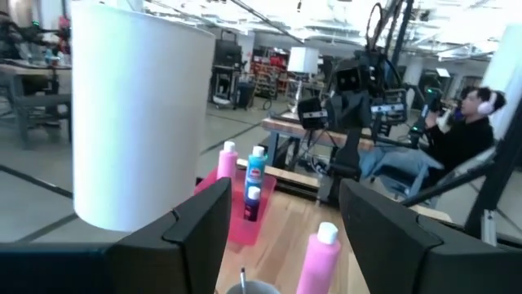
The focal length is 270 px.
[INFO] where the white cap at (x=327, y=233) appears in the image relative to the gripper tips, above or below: Below.
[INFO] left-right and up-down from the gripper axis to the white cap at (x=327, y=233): Right by 87 millimeters and down by 199 millimeters.
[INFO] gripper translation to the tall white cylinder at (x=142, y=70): Left by 133 millimeters, up by 39 millimeters and forward by 181 millimeters.
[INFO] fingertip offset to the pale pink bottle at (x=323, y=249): Right by 80 millimeters, down by 220 millimeters and forward by 223 millimeters.
